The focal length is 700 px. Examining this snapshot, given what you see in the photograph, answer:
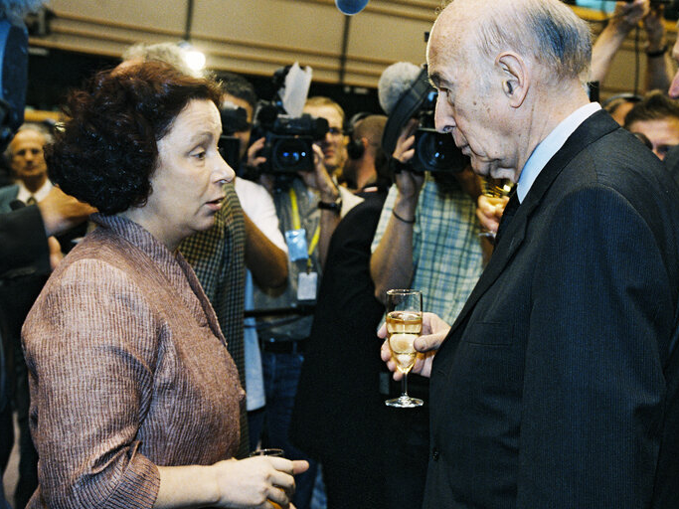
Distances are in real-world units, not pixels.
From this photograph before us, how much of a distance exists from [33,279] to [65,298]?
1.15m

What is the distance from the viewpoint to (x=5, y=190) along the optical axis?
4.09 m

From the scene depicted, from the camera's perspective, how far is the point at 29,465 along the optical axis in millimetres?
2525

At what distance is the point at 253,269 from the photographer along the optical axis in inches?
97.7

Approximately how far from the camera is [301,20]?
14.5ft

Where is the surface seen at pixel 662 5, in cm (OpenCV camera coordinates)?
(137, -106, 296)

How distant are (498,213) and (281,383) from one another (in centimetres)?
126

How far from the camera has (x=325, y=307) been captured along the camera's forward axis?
2416 mm

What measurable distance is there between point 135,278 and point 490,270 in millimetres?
656

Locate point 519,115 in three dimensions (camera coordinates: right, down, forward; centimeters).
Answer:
(31, -24, 119)

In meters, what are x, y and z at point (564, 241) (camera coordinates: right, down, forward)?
(0.32, -0.02, 1.00)

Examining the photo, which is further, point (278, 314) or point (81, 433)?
point (278, 314)

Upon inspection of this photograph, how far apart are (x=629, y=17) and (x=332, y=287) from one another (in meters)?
1.63

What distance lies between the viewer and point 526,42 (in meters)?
1.15

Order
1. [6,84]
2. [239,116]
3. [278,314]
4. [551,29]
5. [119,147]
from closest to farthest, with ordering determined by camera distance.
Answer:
[6,84] < [551,29] < [119,147] < [239,116] < [278,314]

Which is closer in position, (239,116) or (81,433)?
(81,433)

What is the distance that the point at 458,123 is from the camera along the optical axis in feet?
4.16

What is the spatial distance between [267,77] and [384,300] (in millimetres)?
2682

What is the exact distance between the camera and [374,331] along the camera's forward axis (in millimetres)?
2385

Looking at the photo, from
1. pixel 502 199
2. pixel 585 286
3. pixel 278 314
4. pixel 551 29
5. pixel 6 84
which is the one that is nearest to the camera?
pixel 6 84

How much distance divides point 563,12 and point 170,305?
0.89 m

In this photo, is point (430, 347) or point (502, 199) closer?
point (430, 347)

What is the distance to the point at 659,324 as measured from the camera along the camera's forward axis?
1.02 metres
